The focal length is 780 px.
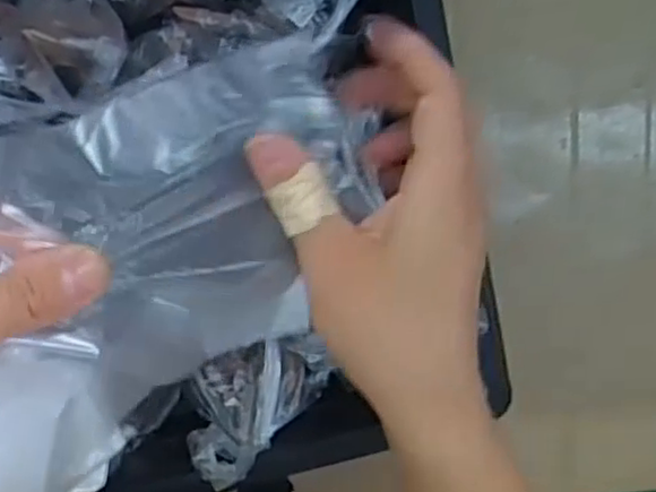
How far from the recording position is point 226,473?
391 mm

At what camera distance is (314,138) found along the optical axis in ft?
1.014

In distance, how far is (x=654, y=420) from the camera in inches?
24.04

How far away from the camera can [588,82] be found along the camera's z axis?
1.860ft

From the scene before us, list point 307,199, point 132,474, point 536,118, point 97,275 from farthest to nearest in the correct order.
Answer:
point 536,118 → point 132,474 → point 307,199 → point 97,275

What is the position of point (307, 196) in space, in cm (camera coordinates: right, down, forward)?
(-0.8, -1.8, 28.1)

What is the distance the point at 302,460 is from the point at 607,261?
0.883 feet

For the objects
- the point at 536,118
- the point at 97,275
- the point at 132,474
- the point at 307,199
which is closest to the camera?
the point at 97,275

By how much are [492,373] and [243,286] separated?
0.738ft

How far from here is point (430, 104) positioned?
285 mm

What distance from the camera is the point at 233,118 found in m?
0.290

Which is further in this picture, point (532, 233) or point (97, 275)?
point (532, 233)

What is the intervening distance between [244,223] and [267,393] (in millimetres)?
190

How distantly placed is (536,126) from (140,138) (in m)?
0.352

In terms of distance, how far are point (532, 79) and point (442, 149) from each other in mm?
298

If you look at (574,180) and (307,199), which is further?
(574,180)

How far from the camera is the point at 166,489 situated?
1.449 feet

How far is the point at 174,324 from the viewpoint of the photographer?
0.934 ft

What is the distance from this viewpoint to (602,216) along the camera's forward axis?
57.9 centimetres

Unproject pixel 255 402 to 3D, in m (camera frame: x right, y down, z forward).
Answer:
(-0.042, 0.090, 0.447)

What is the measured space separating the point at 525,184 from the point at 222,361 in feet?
0.812

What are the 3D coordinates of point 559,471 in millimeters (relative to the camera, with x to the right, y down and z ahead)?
(162, 161, 587)

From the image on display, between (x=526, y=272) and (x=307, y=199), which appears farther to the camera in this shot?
(x=526, y=272)
